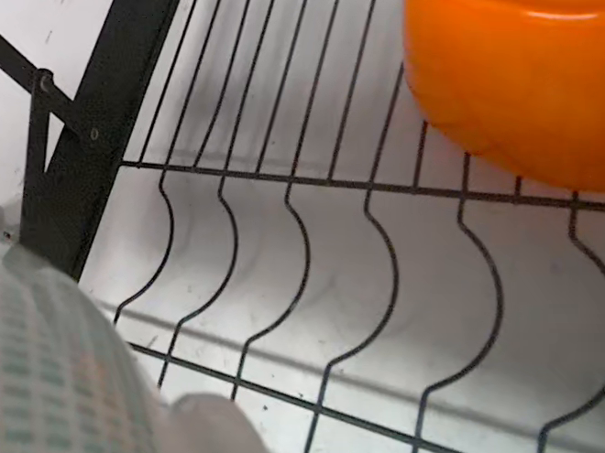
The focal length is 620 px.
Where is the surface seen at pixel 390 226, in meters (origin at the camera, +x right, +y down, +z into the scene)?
(0.032, -0.001, 0.277)

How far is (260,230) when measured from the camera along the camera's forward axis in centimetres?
29.5

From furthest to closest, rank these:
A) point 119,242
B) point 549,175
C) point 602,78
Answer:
point 119,242 → point 549,175 → point 602,78

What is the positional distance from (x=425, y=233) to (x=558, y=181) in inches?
1.85

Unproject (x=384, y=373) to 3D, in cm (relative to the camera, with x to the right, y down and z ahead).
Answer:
(2.6, 5.1, 26.0)

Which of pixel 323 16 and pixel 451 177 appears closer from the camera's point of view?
pixel 451 177

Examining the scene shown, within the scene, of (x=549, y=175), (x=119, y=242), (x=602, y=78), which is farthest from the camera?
(x=119, y=242)

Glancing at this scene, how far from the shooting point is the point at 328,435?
258 millimetres

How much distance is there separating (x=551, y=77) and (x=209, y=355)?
0.534 feet

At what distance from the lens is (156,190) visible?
1.053 ft

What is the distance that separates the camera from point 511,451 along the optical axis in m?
0.241

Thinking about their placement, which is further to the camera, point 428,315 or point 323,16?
point 323,16

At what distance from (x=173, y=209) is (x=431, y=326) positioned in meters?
0.128

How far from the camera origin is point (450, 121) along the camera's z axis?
266 mm

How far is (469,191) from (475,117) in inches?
1.30

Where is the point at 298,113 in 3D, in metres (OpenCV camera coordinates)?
(-0.004, -0.051, 0.310)

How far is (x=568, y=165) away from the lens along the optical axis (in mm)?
250

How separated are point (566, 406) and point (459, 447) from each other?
35mm

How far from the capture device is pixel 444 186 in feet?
0.909

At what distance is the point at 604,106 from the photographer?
0.729ft

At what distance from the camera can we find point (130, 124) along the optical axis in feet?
1.109

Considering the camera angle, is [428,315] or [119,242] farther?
[119,242]

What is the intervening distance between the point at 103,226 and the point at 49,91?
3.29 inches
